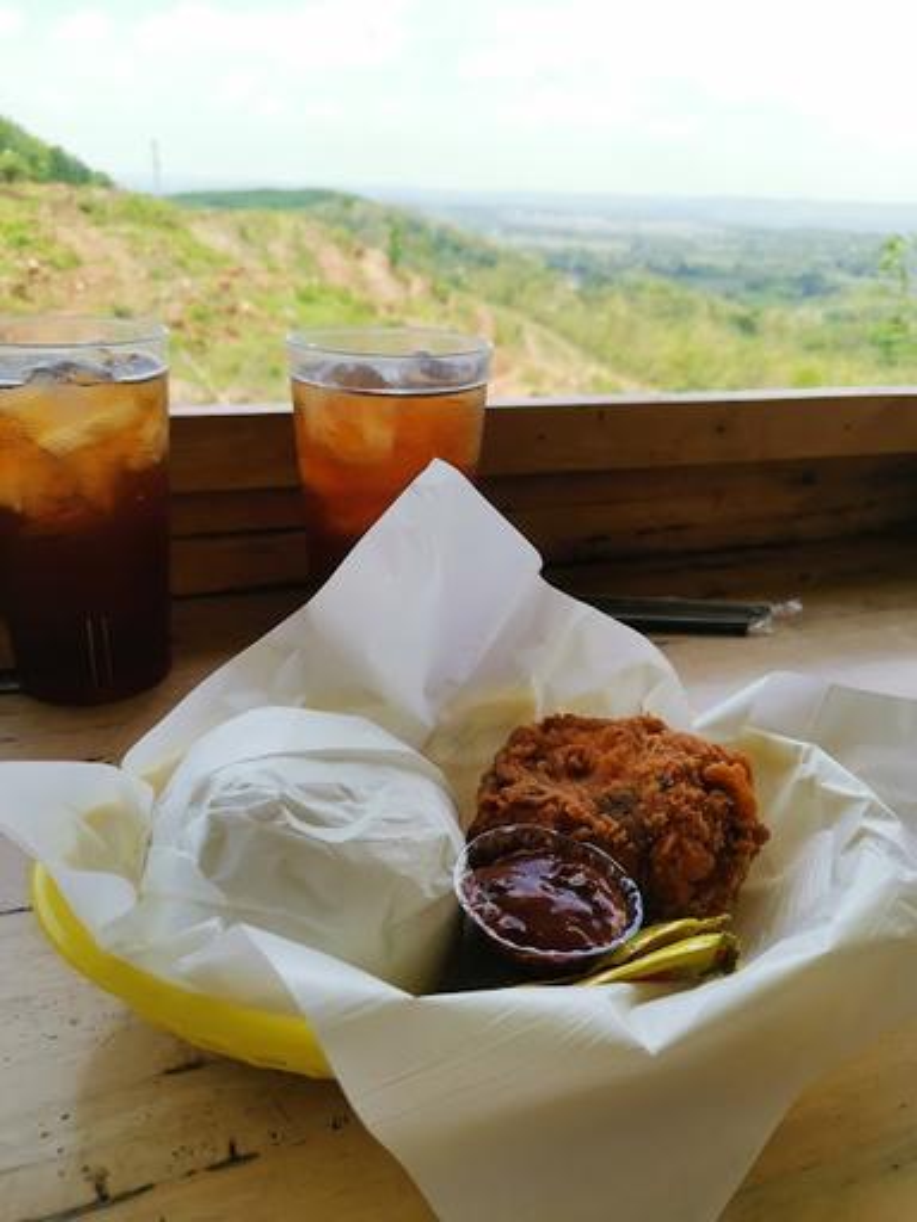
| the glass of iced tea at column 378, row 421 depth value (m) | 0.764 |
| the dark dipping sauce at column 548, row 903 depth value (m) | 0.566 |
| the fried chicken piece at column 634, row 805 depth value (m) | 0.616 |
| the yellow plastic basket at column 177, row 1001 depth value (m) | 0.519 |
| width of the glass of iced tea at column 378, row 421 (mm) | 101 |
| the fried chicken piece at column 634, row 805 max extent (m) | 0.103 |
